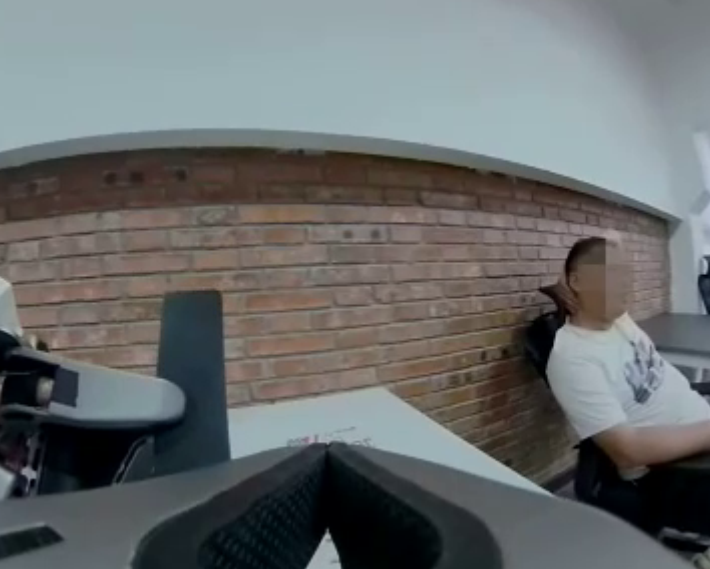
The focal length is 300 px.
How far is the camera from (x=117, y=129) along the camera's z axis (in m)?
0.529

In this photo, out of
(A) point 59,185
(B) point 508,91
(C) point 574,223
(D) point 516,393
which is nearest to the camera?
(A) point 59,185

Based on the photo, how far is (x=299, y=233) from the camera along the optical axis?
81.4cm

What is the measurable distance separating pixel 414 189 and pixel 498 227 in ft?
1.211

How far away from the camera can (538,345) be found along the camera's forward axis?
0.937 metres

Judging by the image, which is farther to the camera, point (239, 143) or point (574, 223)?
point (574, 223)

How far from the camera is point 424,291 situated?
942 millimetres

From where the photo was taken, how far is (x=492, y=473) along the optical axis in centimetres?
40.6

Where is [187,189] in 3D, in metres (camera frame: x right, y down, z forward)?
(-0.437, -0.256, 0.712)

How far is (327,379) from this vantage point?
82.2 cm

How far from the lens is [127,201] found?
0.655m

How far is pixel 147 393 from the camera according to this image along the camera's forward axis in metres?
0.140

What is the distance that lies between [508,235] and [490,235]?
95 mm

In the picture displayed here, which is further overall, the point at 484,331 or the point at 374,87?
the point at 484,331

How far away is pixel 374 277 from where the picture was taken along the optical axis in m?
0.884

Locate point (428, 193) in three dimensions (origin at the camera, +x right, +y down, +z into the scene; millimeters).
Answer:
(239, -296, 961)

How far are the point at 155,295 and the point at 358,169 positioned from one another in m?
0.668

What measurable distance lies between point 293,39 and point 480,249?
0.871 meters

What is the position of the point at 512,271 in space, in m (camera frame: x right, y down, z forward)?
(0.590, -0.051, 1.083)

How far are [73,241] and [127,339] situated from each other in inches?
11.92

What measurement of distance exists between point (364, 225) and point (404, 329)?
1.097ft

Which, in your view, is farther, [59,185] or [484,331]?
[484,331]

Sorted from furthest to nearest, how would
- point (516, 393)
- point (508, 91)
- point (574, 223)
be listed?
1. point (574, 223)
2. point (516, 393)
3. point (508, 91)
